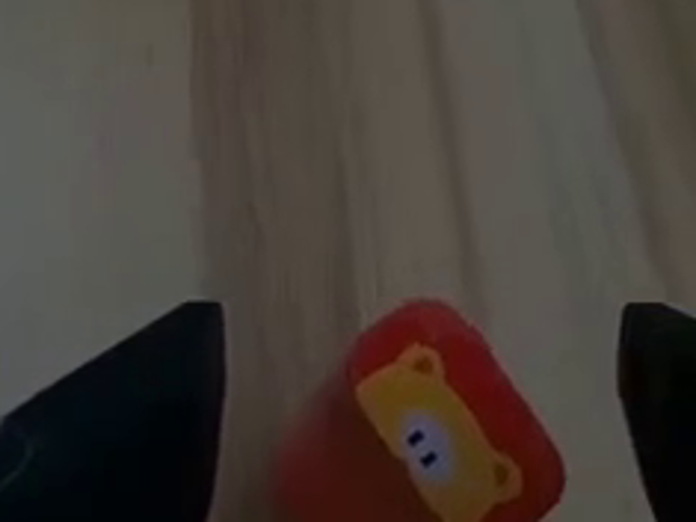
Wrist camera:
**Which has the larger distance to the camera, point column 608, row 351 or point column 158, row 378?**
point column 608, row 351

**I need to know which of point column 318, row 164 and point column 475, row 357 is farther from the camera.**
point column 318, row 164

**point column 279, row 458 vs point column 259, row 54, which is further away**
point column 259, row 54

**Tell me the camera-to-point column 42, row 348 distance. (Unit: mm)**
approx. 165 millimetres

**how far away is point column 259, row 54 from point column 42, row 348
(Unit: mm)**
approx. 71 millimetres

